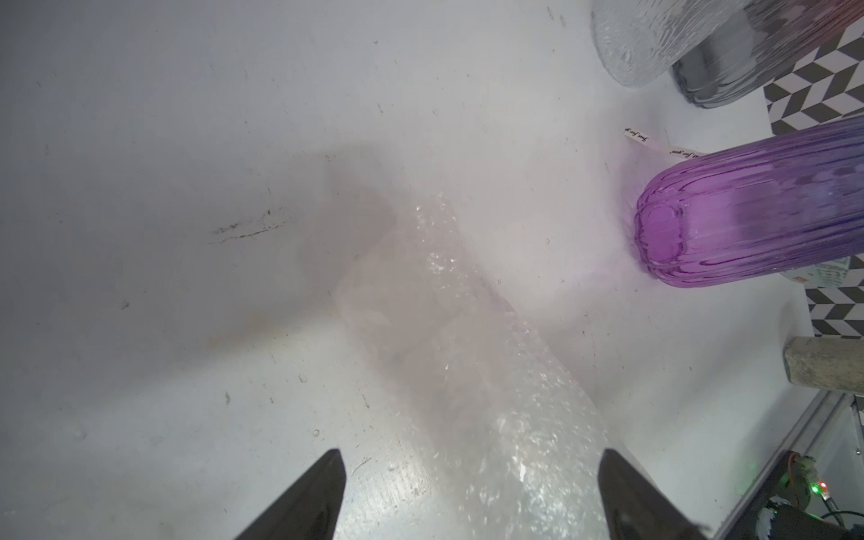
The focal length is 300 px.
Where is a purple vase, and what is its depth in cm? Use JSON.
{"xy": [757, 209], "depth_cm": 21.6}
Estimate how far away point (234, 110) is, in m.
0.157
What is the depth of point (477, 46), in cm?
21.6
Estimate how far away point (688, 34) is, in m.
0.241
